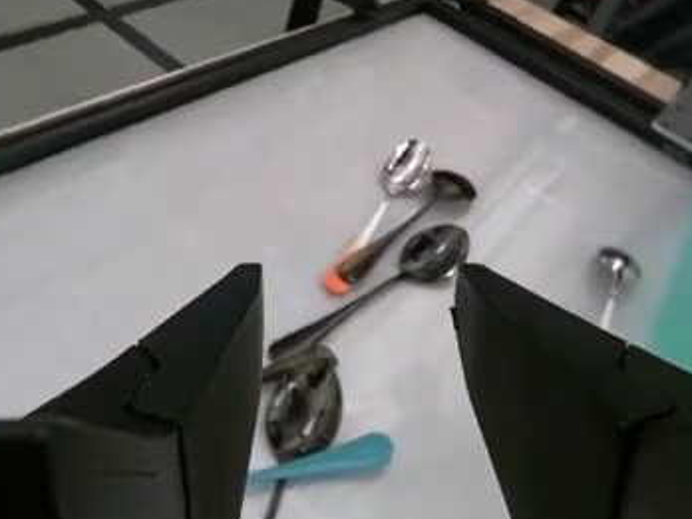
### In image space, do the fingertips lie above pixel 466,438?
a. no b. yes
b

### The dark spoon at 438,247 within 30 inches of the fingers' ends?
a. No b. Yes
b

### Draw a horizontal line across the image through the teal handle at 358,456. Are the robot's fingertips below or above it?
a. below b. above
b

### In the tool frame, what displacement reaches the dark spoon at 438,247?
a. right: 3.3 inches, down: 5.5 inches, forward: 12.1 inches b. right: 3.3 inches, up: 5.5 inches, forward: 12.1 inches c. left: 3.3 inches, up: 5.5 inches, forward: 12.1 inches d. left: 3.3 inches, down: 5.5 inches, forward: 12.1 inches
a

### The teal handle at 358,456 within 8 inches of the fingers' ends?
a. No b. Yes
a

